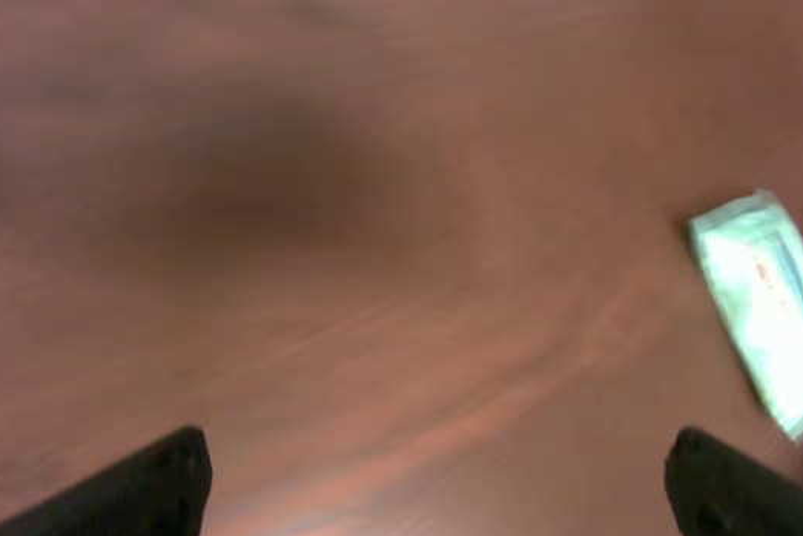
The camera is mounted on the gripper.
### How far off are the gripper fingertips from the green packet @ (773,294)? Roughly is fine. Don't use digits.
two hundred eighty-four millimetres

